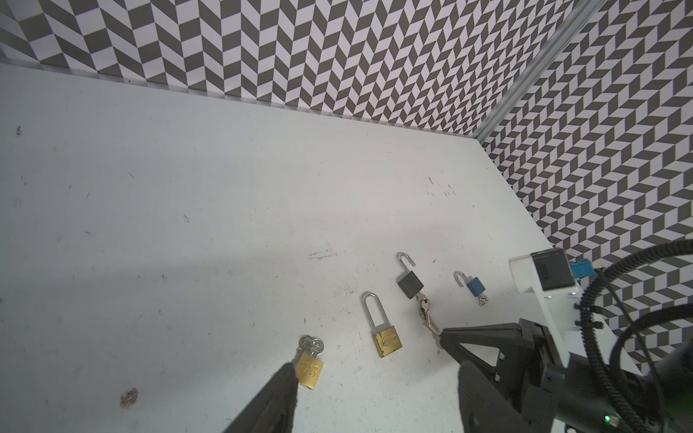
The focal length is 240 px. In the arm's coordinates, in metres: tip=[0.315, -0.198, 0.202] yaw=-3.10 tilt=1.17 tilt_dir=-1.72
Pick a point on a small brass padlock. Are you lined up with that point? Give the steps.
Small brass padlock: pixel (388, 343)
Going straight down, the gripper lands at: (291, 416)
Offset right in the picture ≈ 0.100 m
Offset up in the picture ≈ 0.070 m
Picture right, in the arm's axes = (cos(yaw), sin(yaw)) = (cos(-3.10), sin(-3.10)) = (-0.999, -0.042)
Picture up, in the arm's axes = (-sin(yaw), cos(yaw)) = (0.042, -0.999)
Move = offset right × picture right + offset up × picture up = 0.100 × (-0.999, -0.042) + 0.070 × (0.042, -0.999) = (-0.097, -0.074) m
Goal = tip + move = (0.315, -0.198) + (-0.097, -0.074) = (0.218, -0.272) m
Length of the move = √((-0.097)² + (-0.074)²) = 0.122 m
Lined up (within 0.02 m)? 0.122 ≥ 0.02, so no
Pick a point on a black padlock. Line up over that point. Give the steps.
Black padlock: pixel (410, 283)
Going straight down, the gripper lands at: (291, 416)
Offset right in the picture ≈ 0.138 m
Offset up in the picture ≈ 0.152 m
Picture right, in the arm's axes = (cos(yaw), sin(yaw)) = (cos(-3.10), sin(-3.10)) = (-0.999, -0.042)
Picture up, in the arm's axes = (-sin(yaw), cos(yaw)) = (0.042, -0.999)
Move = offset right × picture right + offset up × picture up = 0.138 × (-0.999, -0.042) + 0.152 × (0.042, -0.999) = (-0.131, -0.158) m
Goal = tip + move = (0.315, -0.198) + (-0.131, -0.158) = (0.184, -0.356) m
Length of the move = √((-0.131)² + (-0.158)²) = 0.205 m
Lined up already (within 0.02 m)? 0.205 ≥ 0.02, so no
